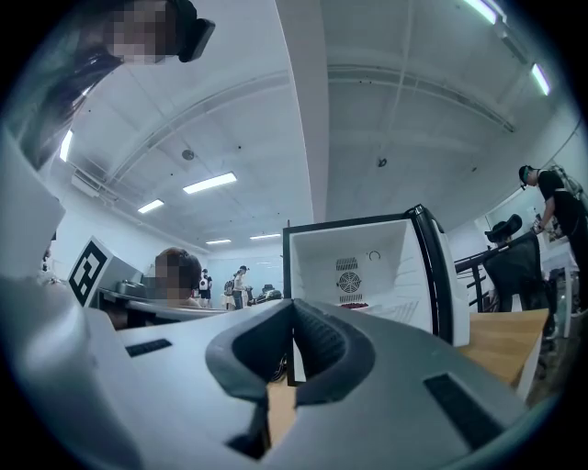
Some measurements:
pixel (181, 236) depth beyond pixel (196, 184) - 2.79 metres.
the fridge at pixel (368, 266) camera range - 0.51 metres.
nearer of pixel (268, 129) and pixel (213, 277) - Pixel (268, 129).
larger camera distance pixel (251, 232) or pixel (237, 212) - Pixel (251, 232).
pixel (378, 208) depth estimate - 4.06 metres.
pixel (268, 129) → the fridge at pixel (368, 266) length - 2.61 metres.
